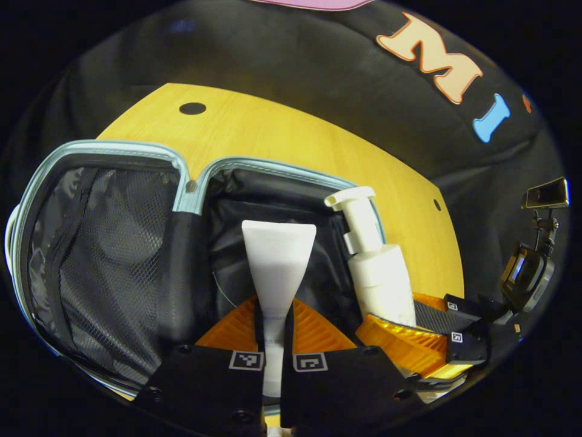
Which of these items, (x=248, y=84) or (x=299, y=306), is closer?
(x=299, y=306)

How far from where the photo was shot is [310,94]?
1.291ft

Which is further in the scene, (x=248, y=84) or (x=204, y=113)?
(x=248, y=84)

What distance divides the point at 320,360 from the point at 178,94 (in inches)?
18.42

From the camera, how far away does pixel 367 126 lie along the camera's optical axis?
18.94 inches

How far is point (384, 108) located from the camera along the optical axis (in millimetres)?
408

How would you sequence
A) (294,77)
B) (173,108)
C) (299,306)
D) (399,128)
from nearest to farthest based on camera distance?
(299,306) → (173,108) → (294,77) → (399,128)

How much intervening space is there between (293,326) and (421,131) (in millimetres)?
674

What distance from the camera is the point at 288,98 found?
408mm

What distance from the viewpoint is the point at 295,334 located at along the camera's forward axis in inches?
3.39

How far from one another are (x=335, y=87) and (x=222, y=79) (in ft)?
0.903

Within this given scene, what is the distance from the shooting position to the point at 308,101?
416 mm

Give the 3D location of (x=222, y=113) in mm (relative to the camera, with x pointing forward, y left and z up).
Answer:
(274, 114, 207)

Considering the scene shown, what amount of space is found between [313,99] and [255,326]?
0.527 m

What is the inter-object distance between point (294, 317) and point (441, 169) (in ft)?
2.580

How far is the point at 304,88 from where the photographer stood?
37.6 cm

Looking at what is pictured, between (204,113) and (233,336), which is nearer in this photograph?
(233,336)

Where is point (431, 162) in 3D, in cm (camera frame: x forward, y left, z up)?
(55.7, -52.6, 23.5)

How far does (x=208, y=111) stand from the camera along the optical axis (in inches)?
10.35

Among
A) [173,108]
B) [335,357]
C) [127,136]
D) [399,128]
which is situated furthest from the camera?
[399,128]

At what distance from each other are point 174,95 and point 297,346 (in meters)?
0.460

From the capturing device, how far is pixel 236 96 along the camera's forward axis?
325 millimetres

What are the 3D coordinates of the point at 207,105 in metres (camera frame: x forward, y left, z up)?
(0.273, 0.149, 0.236)
